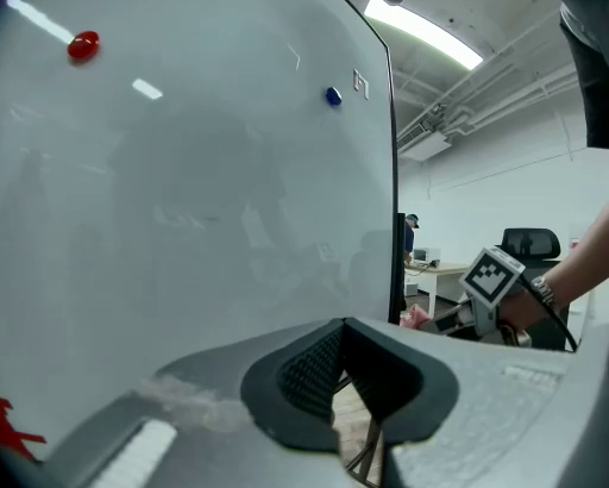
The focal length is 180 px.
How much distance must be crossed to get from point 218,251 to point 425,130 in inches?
122.29

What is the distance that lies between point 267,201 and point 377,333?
16.3 centimetres

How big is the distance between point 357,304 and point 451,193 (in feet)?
10.577

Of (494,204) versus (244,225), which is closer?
(244,225)

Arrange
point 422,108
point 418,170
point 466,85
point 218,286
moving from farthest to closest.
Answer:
point 418,170, point 422,108, point 466,85, point 218,286

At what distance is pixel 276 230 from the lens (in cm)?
20.3

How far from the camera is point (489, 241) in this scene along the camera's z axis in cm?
172.8

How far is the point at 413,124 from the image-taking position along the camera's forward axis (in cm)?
210.1

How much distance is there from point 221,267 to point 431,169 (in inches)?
148.99

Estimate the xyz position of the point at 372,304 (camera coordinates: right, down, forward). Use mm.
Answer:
(135, 125, 342)

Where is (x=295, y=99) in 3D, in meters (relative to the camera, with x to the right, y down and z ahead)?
(-0.018, -0.190, 0.198)

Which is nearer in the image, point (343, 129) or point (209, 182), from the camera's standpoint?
point (209, 182)

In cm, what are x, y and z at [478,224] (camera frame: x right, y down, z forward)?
(250.3, -23.6, 188.2)

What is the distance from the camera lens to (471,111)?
4.488 feet

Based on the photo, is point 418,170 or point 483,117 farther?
point 418,170

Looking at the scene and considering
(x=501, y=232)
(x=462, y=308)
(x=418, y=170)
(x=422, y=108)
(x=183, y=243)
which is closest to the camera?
(x=183, y=243)

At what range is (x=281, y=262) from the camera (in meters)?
0.209

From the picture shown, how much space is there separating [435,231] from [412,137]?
1742mm

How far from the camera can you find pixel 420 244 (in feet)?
10.288

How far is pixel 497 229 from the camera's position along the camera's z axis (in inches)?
62.57

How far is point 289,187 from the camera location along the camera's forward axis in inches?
8.20

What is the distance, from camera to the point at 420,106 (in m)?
1.892

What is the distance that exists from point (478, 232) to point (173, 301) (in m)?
3.155
